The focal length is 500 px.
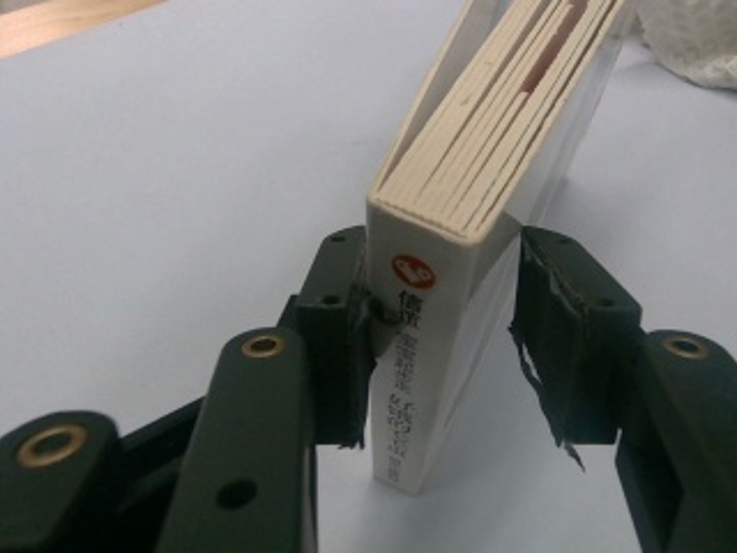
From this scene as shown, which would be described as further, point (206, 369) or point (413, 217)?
point (206, 369)

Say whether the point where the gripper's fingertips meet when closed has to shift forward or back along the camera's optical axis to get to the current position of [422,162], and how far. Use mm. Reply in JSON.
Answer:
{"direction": "back", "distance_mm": 34}

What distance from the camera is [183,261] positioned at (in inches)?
8.67

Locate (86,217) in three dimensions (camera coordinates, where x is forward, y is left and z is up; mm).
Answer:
(236, 126, 26)

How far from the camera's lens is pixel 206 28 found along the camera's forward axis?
0.34m

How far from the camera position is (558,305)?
0.08 m

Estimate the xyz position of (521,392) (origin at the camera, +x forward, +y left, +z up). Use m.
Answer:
(0.182, -0.057, -0.044)

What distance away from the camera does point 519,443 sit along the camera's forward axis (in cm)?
17.1

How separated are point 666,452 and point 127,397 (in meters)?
0.17

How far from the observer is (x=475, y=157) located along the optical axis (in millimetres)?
76

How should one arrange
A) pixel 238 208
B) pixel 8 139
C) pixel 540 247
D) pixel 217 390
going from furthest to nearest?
1. pixel 8 139
2. pixel 238 208
3. pixel 540 247
4. pixel 217 390

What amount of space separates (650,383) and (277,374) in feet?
0.17

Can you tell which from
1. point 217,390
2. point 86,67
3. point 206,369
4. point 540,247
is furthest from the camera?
point 86,67

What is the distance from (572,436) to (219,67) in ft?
0.98

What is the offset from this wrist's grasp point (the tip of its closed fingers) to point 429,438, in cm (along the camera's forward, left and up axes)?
(0.7, 0.6, -3.6)

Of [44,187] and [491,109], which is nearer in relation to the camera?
[491,109]

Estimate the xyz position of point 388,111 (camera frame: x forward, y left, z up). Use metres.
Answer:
(0.283, -0.012, 0.093)

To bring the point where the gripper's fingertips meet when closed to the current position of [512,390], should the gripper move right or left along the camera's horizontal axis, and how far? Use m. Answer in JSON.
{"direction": "right", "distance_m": 0.034}

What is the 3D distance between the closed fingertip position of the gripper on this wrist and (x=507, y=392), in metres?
0.09

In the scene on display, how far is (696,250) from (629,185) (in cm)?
4.7

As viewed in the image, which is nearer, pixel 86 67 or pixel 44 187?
pixel 44 187

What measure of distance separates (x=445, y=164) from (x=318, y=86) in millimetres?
245

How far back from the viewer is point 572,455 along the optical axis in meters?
0.17

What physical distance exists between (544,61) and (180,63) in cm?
27.8

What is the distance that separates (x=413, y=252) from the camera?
7.5 centimetres

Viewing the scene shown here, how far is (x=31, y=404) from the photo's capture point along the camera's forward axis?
0.604 feet

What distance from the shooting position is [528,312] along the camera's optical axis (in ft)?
0.31
